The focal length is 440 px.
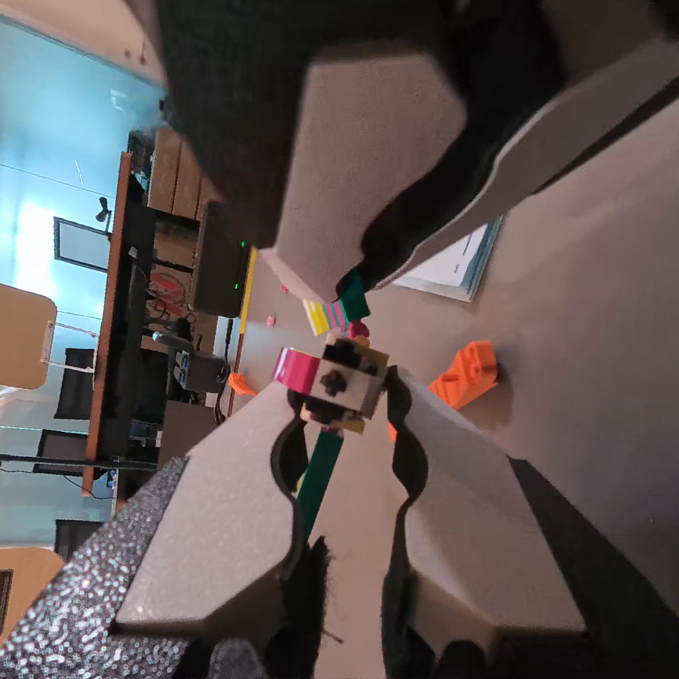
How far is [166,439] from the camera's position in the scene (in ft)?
2.012

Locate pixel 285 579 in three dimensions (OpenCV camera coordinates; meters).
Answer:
(-0.009, 0.038, 0.064)

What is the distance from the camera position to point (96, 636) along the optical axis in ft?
0.181

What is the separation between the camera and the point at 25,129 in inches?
135.67

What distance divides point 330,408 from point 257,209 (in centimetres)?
4.2

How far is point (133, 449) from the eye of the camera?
1.953 meters

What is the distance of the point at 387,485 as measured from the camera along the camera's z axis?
0.214 m

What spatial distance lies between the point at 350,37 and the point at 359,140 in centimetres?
1.6

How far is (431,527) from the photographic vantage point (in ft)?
0.241

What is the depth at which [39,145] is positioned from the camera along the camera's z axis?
3.479 meters

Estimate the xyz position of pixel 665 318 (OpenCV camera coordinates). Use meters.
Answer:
(0.088, -0.004, 0.120)

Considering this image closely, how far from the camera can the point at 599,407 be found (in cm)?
12.9

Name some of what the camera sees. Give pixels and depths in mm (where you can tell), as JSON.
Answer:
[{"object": "black box", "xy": [218, 274], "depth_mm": 556}, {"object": "orange brick separator", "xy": [465, 376], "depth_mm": 165}, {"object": "grey table", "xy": [673, 285], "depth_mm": 120}, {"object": "green plate", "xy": [320, 468]}, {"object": "instruction booklet", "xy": [462, 268], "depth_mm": 190}]

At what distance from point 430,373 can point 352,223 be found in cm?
13.0
